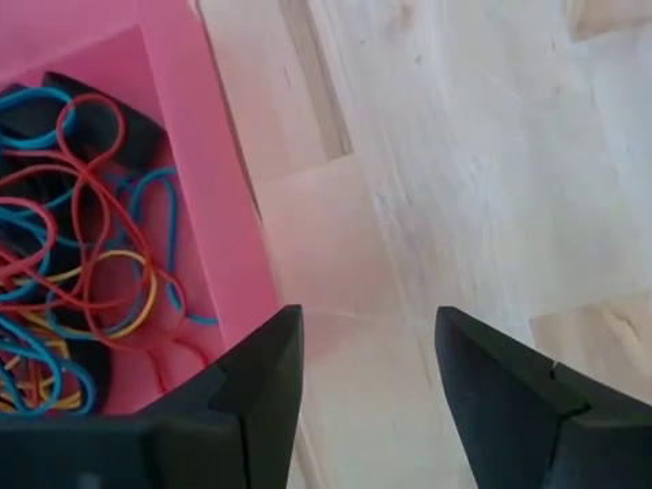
Measured in 3D, the distance from the spot at pixel x=268, y=277 to the spot at pixel x=272, y=33 is 99 mm.
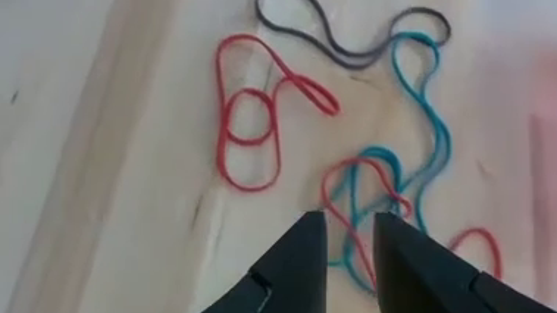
Measured in 3D, the distance from the spot at pixel x=343, y=25 to the spot at pixel x=532, y=44 is 139 mm.
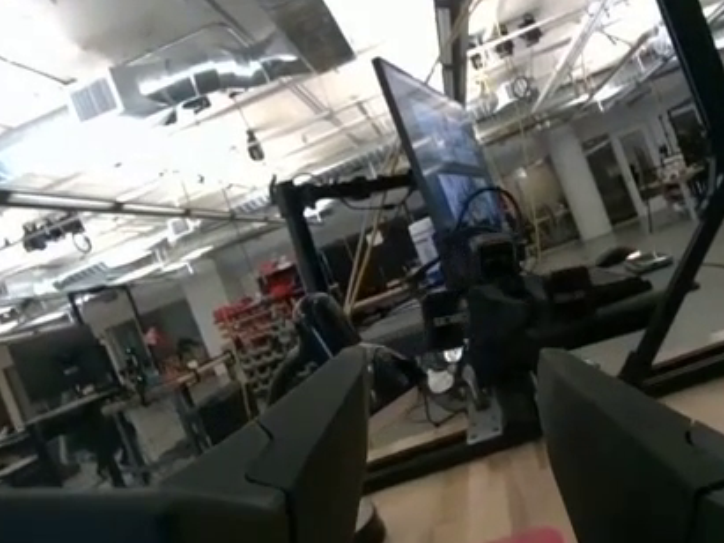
Measured in 3D, the distance from the spot at pixel x=490, y=71 to the spot at pixel x=124, y=89 is 3114 mm.
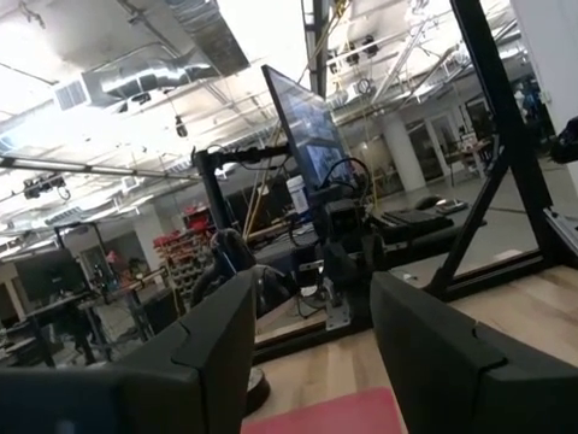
Measured in 3D, the distance from the spot at pixel x=141, y=286 to the spot at pixel x=454, y=361 is 4673 mm.
